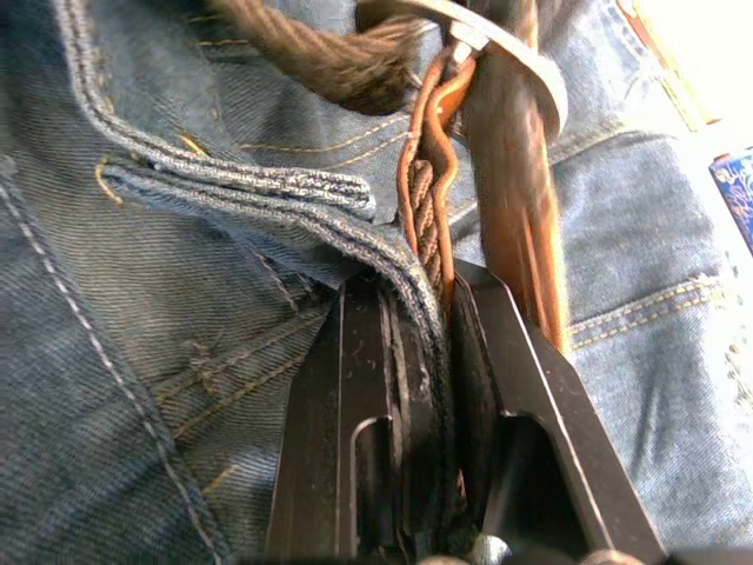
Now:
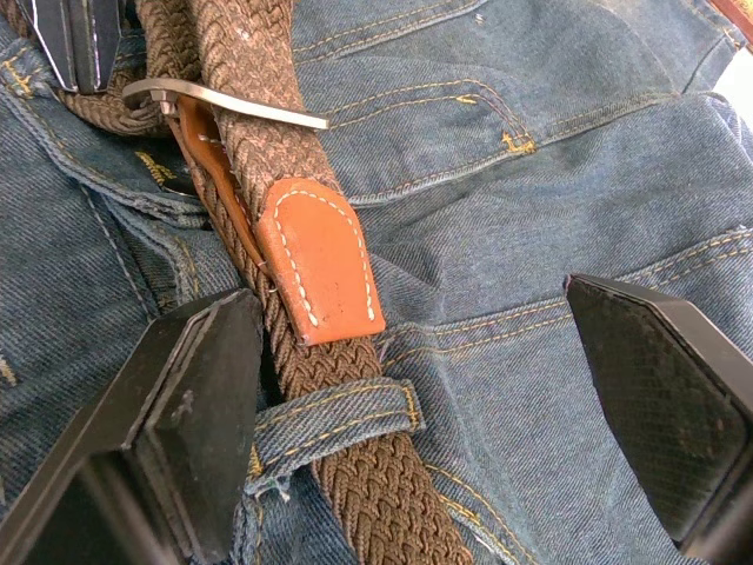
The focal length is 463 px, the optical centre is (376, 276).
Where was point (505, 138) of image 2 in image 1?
hidden
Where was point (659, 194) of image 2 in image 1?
[630, 238]
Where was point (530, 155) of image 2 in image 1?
hidden
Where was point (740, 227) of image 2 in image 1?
[702, 276]
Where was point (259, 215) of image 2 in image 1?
moved
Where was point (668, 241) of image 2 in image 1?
[638, 285]
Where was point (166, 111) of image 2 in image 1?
moved
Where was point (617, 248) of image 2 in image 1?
[590, 289]
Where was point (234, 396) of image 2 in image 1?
on the gripper
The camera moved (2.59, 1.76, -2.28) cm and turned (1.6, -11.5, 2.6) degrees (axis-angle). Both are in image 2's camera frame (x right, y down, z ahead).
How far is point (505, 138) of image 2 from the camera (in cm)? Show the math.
Same point in image 1: hidden, so can't triangulate
Depth ≈ 19.5 cm
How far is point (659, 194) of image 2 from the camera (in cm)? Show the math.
Same point in image 1: (630, 238)
Lens distortion: small
Without the rotation = (630, 238) rotated by (-1.6, 11.5, -2.6) degrees = (765, 231)
Shift in x = 765 - 659 = 106 px
Pixels from centre = 765 - 376 = 389 px
Depth = (focal length × move right - pixels from centre × move ahead) / shift = (463 × 2.59 - 389 × (-2.28)) / 106 = (1199.17 - (-886.92)) / 106 = 2086.09 / 106 = 19.7 cm
